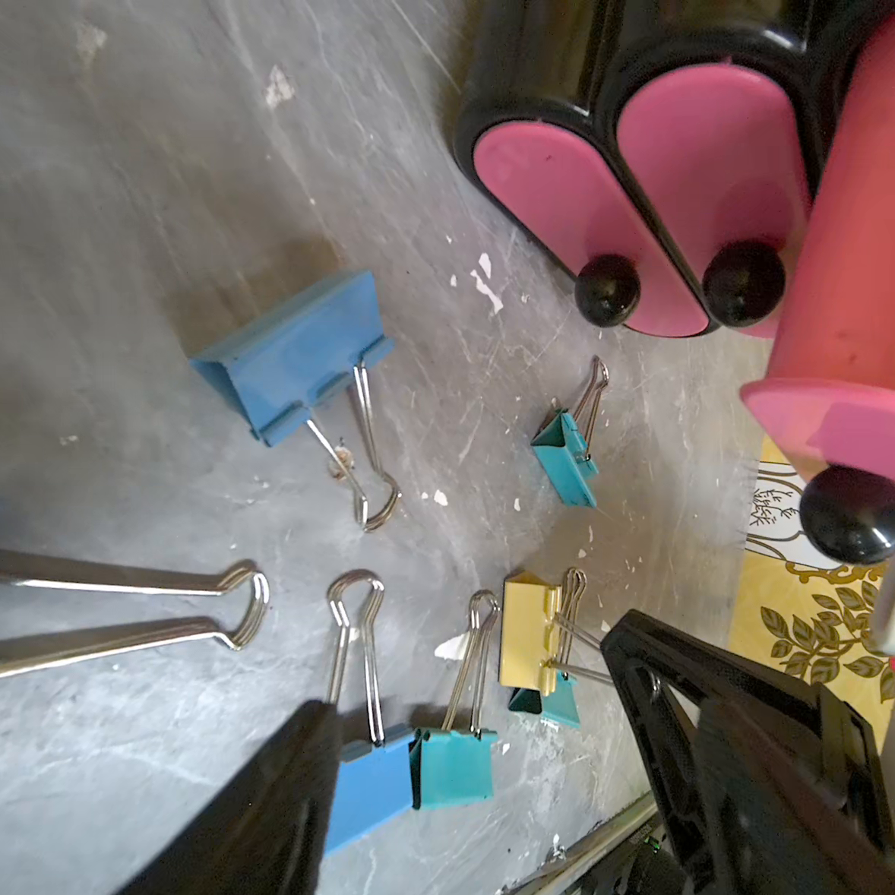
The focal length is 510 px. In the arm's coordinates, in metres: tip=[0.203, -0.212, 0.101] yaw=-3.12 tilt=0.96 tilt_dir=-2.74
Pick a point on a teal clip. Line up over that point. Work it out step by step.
Teal clip: at (454, 768)
Spot straight below the gripper: (254, 590)
Error right in the image ≈ 0.068 m
Error up in the image ≈ -0.094 m
Image right, in the arm's axes = (cos(yaw), sin(yaw)) = (cos(-3.12), sin(-3.12)) = (-1.000, -0.022)
Image up, in the arm's axes = (-sin(yaw), cos(yaw)) = (0.022, -1.000)
Move = error right × image right + error up × image up = 0.068 × (-1.000, -0.022) + (-0.094) × (0.022, -1.000) = (-0.070, 0.093) m
New position = tip + move = (0.203, -0.212) + (-0.070, 0.093) = (0.133, -0.119) m
Distance to move = √((-0.070)² + 0.093²) = 0.116 m
Lined up before the move (within 0.02 m)? 0.116 ≥ 0.02, so no
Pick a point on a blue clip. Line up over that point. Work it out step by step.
Blue clip: at (370, 791)
Spot straight below the gripper: (254, 590)
Error right in the image ≈ 0.024 m
Error up in the image ≈ -0.073 m
Image right, in the arm's axes = (cos(yaw), sin(yaw)) = (cos(-3.12), sin(-3.12)) = (-1.000, -0.022)
Image up, in the arm's axes = (-sin(yaw), cos(yaw)) = (0.022, -1.000)
Move = error right × image right + error up × image up = 0.024 × (-1.000, -0.022) + (-0.073) × (0.022, -1.000) = (-0.026, 0.072) m
New position = tip + move = (0.203, -0.212) + (-0.026, 0.072) = (0.177, -0.140) m
Distance to move = √((-0.026)² + 0.072²) = 0.077 m
Lined up before the move (within 0.02 m)? 0.077 ≥ 0.02, so no
